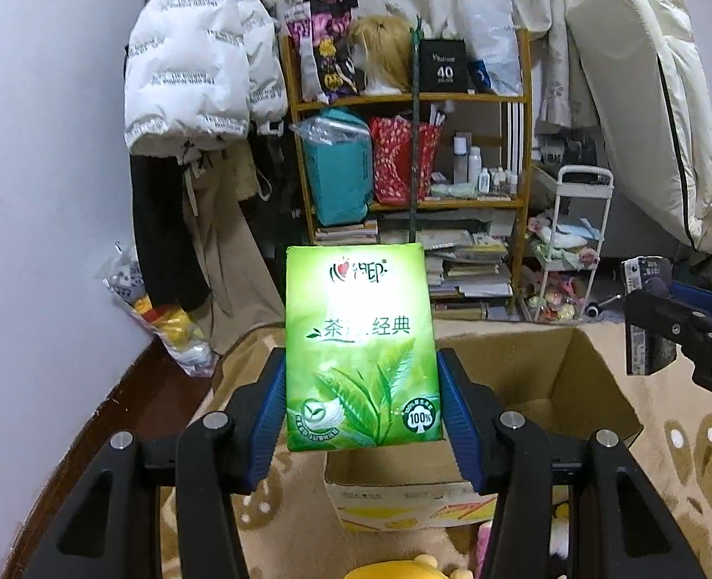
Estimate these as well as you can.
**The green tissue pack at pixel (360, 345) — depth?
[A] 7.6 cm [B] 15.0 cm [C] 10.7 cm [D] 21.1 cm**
[C]

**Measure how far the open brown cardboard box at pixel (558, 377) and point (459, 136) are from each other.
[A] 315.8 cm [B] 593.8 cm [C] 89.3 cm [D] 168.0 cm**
[C]

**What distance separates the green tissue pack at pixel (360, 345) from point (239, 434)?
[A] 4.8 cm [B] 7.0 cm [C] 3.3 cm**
[A]

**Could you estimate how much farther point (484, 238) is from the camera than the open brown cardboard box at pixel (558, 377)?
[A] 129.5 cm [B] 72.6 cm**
[B]

